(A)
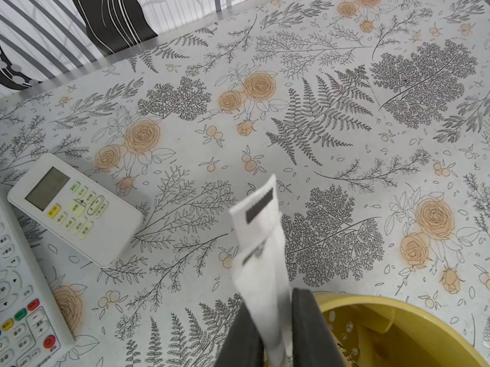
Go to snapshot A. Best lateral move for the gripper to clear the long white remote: right.
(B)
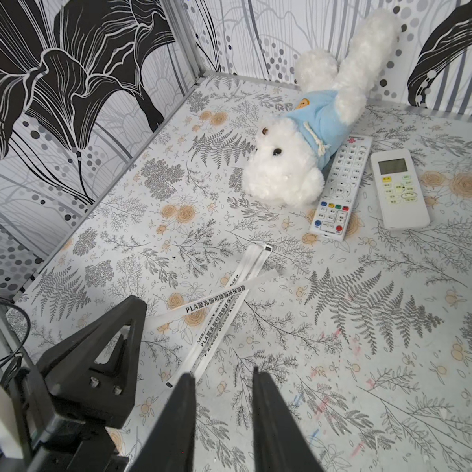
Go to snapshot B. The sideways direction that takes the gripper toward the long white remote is right.
